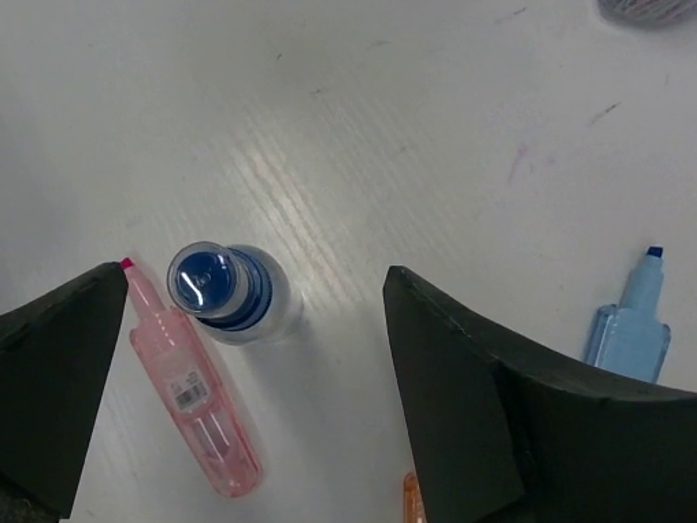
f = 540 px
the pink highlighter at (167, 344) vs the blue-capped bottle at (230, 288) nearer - the blue-capped bottle
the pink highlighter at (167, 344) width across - 2.6 centimeters
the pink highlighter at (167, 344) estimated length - 11.7 centimeters
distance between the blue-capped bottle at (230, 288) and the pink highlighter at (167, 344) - 12.8 centimeters
